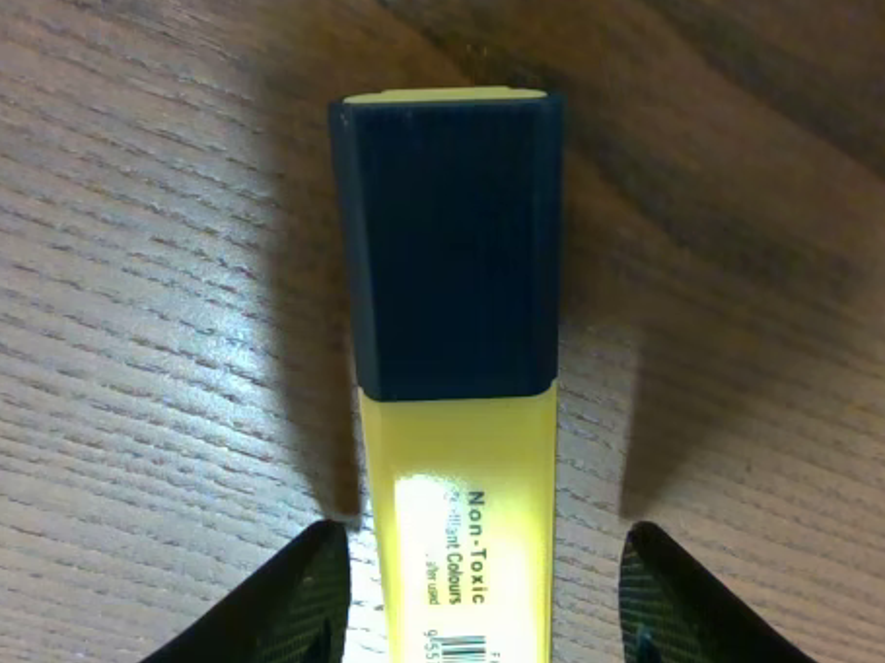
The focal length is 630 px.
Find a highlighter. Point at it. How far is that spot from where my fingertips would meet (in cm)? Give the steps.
Where the fingertips would meet: at (473, 557), depth: about 9.5 cm
Highlighter: at (446, 154), depth: about 6.2 cm
Forward = object depth - fingertip depth = 6.2 - 9.5 = -3.3 cm
Right of the fingertips: about -0.2 cm
Down from the fingertips: about -5.1 cm
Straight-line distance = sqrt(forward^2 + right^2 + down^2) = sqrt((-3.3)^2 + (-0.2)^2 + (-5.1)^2) = 6.1 cm
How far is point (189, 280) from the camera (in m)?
0.084
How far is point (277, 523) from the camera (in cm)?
10.0
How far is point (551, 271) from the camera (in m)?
0.069
